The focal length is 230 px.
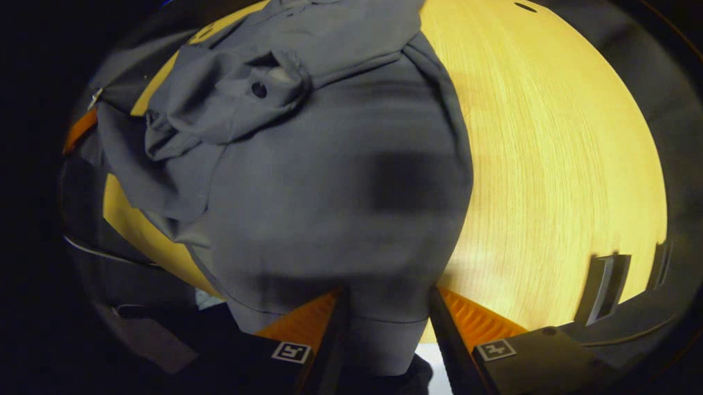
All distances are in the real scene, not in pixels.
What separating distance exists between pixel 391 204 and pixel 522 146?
134 mm

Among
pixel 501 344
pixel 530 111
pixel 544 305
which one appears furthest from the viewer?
pixel 530 111

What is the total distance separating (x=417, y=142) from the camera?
0.153 metres

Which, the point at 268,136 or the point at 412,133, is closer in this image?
the point at 412,133

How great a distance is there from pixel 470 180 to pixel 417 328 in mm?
129

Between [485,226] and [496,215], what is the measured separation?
14mm

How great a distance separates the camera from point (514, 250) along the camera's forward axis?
13.3 cm

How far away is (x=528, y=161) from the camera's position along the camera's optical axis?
0.471ft

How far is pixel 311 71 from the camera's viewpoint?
181mm

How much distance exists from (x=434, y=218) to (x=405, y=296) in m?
0.065

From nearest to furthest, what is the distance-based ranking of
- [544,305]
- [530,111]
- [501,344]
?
[501,344] → [544,305] → [530,111]

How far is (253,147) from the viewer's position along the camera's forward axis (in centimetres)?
18.8

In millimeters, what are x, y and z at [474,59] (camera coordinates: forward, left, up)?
(170, -126, 174)

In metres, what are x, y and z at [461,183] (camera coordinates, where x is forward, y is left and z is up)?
(0.142, -0.077, 0.011)

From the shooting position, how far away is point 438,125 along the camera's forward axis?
15.2cm

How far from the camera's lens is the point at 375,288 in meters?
0.141

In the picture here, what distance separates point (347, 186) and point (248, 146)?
110 mm

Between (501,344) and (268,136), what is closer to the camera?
(501,344)

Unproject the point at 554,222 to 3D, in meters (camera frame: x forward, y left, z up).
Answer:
(0.127, -0.168, -0.025)

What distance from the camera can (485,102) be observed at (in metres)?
0.161

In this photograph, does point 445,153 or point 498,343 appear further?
point 445,153

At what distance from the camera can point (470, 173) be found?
0.462 ft

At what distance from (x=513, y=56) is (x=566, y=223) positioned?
227mm
